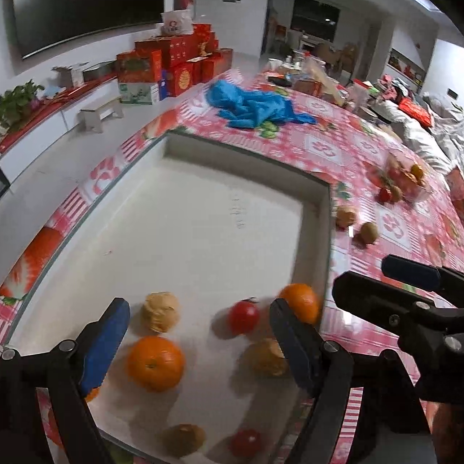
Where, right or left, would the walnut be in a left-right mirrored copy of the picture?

right

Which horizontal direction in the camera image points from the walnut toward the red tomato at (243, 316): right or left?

right

